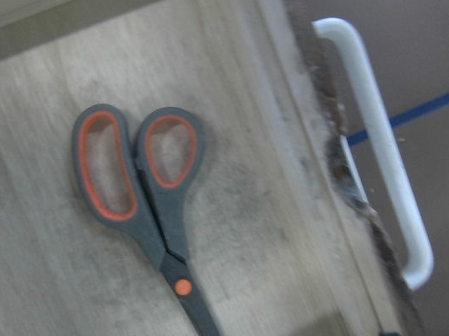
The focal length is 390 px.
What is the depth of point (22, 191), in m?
0.236
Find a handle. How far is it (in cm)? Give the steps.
Position in the image: (336, 29)
Opposite edges: (332, 18), (426, 281)
Size in pixels = sqrt((426 - 332)^2 + (281 - 18)^2) = 279 px
Real size: about 16.2 cm
Distance = focal length * real size / size in pixels = 390 * 16.2 / 279 = 22.6 cm
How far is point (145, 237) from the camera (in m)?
0.244
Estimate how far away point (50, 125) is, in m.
0.234
